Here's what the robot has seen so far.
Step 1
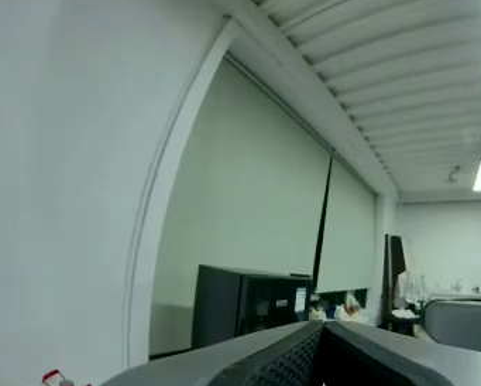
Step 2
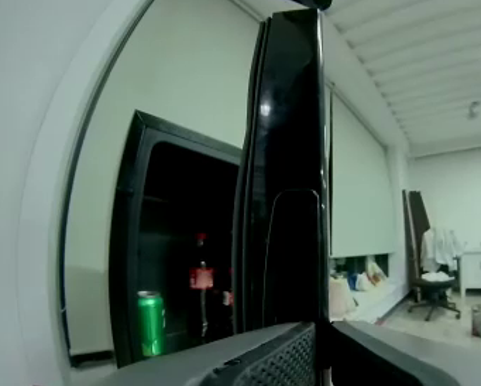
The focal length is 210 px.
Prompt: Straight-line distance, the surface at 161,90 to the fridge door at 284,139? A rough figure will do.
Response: 114 cm

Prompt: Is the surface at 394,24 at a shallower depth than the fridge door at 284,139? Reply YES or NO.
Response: NO

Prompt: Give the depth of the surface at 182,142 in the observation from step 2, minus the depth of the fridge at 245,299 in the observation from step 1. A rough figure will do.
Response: -39 cm

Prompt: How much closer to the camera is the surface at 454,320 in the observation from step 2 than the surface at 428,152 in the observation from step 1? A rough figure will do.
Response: 107 cm

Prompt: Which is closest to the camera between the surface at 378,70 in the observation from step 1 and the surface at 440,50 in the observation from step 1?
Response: The surface at 440,50 in the observation from step 1

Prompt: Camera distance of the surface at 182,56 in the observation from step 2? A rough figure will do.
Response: 116 cm

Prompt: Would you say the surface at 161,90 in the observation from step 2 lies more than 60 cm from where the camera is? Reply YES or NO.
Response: YES

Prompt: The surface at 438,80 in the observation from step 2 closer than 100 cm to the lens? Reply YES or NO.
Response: NO

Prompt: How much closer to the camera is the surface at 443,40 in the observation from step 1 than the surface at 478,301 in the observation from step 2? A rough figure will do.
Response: 41 cm

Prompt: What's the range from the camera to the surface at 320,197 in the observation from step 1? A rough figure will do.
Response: 246 cm

